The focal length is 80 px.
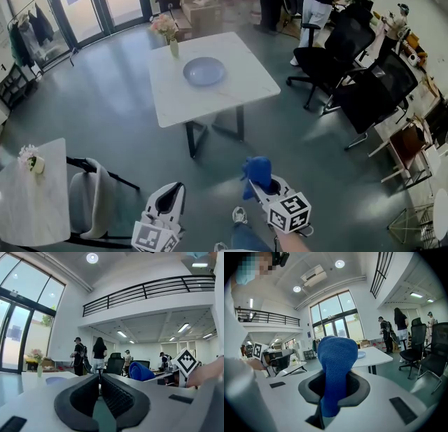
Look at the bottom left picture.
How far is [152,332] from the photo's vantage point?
463.8 cm

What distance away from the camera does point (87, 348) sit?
404.2cm

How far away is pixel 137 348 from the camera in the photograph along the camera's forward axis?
6243 mm

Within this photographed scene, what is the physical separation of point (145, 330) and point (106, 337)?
2.749 meters

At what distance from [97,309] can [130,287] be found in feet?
5.599

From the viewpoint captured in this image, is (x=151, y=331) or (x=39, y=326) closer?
(x=39, y=326)

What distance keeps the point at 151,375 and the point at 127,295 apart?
3185 millimetres

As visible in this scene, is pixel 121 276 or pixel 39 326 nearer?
pixel 39 326

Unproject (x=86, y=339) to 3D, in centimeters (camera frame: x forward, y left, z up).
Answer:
(401.9, 135.2, 13.0)

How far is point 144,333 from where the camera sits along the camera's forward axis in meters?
4.812

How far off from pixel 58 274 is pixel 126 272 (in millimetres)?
3296

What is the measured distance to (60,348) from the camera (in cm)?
268.9

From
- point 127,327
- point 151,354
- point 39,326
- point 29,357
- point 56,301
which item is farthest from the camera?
point 151,354

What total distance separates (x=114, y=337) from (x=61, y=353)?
13.383 feet

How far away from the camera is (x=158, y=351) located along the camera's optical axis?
5.651 metres

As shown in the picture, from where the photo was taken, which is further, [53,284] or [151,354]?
[151,354]

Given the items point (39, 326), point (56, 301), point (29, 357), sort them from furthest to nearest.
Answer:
point (56, 301)
point (39, 326)
point (29, 357)

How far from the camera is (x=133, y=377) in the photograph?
0.252 m

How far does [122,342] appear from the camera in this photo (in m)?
6.529

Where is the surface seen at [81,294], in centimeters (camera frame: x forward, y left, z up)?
(368.6, 168.9, 273.0)

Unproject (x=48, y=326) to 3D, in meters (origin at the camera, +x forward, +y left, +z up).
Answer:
(2.475, 2.581, 0.602)

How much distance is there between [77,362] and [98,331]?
288.6 centimetres

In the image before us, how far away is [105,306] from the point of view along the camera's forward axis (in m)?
3.103
